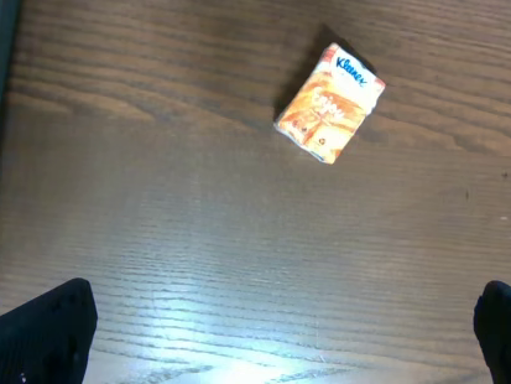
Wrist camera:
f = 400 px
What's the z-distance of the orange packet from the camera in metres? Approximately 0.290 metres.
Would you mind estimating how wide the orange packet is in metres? I'd put it at 0.051 metres.
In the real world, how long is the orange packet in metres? Maybe 0.076 metres.
